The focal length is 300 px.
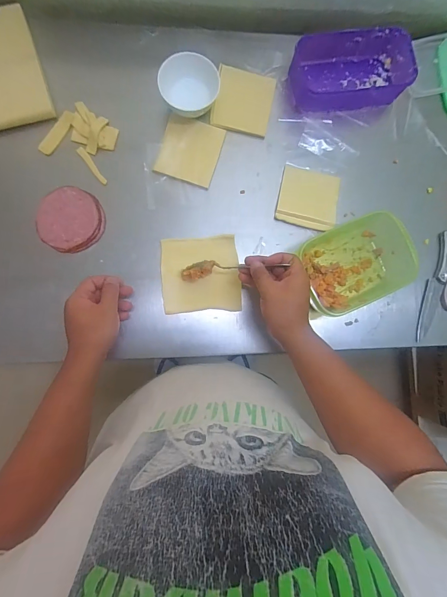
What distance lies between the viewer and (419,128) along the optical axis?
57.3cm

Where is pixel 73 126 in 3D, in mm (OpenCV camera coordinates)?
(-257, -294, 519)

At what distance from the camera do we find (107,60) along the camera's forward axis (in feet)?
1.75

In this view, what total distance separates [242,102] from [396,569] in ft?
2.04

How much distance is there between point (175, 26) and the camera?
543 millimetres

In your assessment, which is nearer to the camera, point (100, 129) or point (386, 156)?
point (100, 129)

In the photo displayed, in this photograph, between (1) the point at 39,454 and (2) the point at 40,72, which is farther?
(2) the point at 40,72

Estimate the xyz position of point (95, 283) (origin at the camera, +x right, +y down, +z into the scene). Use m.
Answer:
(-0.186, -0.022, 0.440)

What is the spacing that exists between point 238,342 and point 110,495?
0.32 m

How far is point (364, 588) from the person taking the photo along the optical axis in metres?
0.17

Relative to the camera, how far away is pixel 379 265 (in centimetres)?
54.8

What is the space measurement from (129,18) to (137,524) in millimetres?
714

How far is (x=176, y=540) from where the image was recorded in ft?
0.65

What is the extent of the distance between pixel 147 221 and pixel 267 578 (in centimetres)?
46.7

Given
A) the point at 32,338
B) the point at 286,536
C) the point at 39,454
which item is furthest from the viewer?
the point at 32,338

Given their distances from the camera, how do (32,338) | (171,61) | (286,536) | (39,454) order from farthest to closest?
(32,338), (171,61), (39,454), (286,536)

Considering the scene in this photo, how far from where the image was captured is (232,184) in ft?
1.76

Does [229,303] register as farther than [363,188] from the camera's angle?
No

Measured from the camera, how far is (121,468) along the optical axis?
25.8 cm

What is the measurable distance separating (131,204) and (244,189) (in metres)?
0.20

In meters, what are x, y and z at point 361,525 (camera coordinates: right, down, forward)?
(0.091, 0.149, 0.199)

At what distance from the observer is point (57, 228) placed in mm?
496

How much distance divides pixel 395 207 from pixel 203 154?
37.2 centimetres
